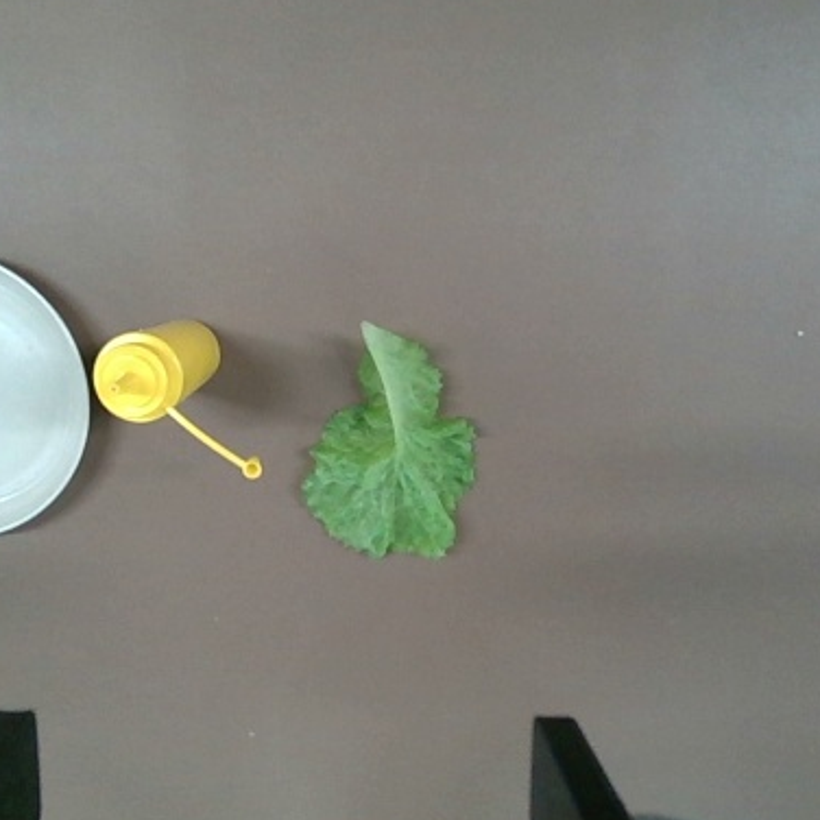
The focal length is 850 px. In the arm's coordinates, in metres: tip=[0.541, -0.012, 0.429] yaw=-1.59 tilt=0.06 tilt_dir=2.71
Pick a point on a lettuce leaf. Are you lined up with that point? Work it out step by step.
Lettuce leaf: pixel (393, 459)
Spot straight below the gripper: (340, 408)
Offset right in the image ≈ 0.035 m
Offset up in the image ≈ -0.032 m
Image right, in the arm's axes = (cos(yaw), sin(yaw)) = (cos(-1.59), sin(-1.59)) = (-0.019, -1.000)
Image up, in the arm's axes = (-sin(yaw), cos(yaw)) = (1.000, -0.019)
Move = offset right · image right + offset up · image up = 0.035 · (-0.019, -1.000) + (-0.032) · (1.000, -0.019) = (-0.033, -0.034) m
Target = tip + move = (0.541, -0.012) + (-0.033, -0.034) = (0.508, -0.046) m
Distance to move = √((-0.033)² + (-0.034)²) = 0.047 m
Lined up (within 0.02 m)? 0.047 ≥ 0.02, so no
